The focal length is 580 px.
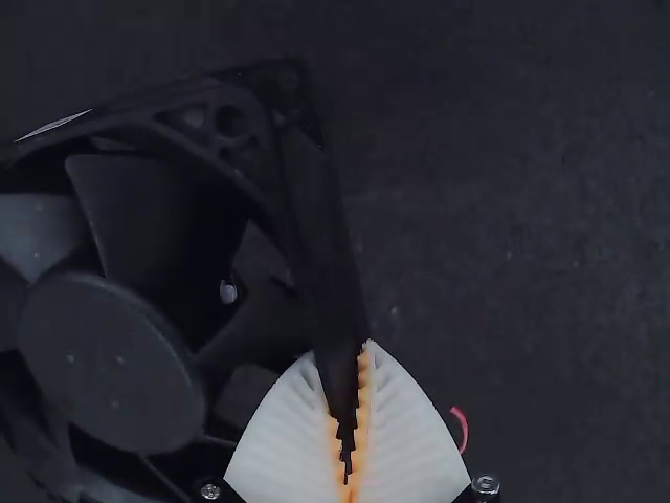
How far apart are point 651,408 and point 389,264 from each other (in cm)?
13.7

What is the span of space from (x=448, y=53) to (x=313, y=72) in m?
0.05

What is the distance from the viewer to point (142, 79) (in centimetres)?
20.8

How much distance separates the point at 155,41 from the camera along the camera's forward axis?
20.1 centimetres

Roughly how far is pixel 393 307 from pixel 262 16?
0.400ft

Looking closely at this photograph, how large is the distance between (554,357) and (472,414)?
0.04m

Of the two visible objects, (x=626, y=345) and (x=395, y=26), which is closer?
(x=395, y=26)

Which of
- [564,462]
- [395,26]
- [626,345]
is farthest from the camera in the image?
[564,462]

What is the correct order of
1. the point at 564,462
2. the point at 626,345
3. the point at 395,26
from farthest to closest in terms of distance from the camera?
the point at 564,462 → the point at 626,345 → the point at 395,26

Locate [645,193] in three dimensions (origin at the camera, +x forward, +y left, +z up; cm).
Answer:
(18.7, -11.3, 2.6)

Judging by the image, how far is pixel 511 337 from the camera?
0.22 metres

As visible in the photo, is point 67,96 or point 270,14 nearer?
point 270,14

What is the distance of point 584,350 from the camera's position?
8.41 inches

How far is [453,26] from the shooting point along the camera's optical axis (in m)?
0.18

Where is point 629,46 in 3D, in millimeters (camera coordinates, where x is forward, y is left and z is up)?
(169, -104, 79)

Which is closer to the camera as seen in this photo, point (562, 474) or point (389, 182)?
point (389, 182)

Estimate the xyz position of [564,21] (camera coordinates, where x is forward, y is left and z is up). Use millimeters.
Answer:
(172, -78, 85)

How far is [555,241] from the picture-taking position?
20.1 centimetres

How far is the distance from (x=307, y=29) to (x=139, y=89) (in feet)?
0.24

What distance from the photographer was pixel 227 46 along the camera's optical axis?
0.649 feet

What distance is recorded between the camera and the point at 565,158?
19.0 centimetres

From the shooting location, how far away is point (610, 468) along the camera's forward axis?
23.1 cm
